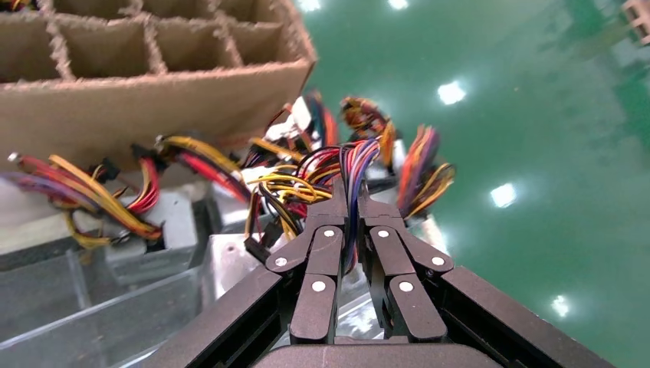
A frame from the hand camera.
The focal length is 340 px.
<question>What is the distance between the camera and pixel column 62, row 223 (cm)? Format: JSON</question>
<answer>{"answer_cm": 37.6}</answer>
<question>Calculate the distance from pixel column 217, row 60 to pixel column 125, row 149. Report lengths in cm. Format: JSON</question>
<answer>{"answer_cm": 16.8}</answer>
<question>For my depth test, please say which of pixel column 191, row 297 and pixel column 117, row 129 is the farther object. Format: JSON</question>
<answer>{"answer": "pixel column 191, row 297"}</answer>
<question>Please report the distance between the lens and pixel column 125, row 149. Report lengths in cm. Format: JSON</question>
<answer>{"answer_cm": 42.7}</answer>
<question>At what distance from the camera does pixel column 136, row 262 appear (cm)? Format: JSON</question>
<answer>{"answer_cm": 35.8}</answer>
<question>Roughly how far is pixel column 62, row 223 from pixel column 191, row 297 in the actual scene (cm)? Format: JSON</question>
<answer>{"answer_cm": 18.7}</answer>
<question>Checking: how far is pixel column 136, row 262 from pixel column 117, row 129 (cm)? Format: JSON</question>
<answer>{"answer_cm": 15.7}</answer>
